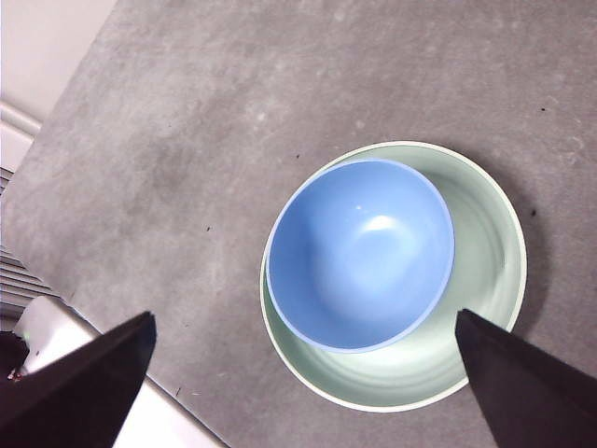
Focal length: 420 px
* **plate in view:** yep
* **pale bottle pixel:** pale bottle not found
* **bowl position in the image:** [361, 253]
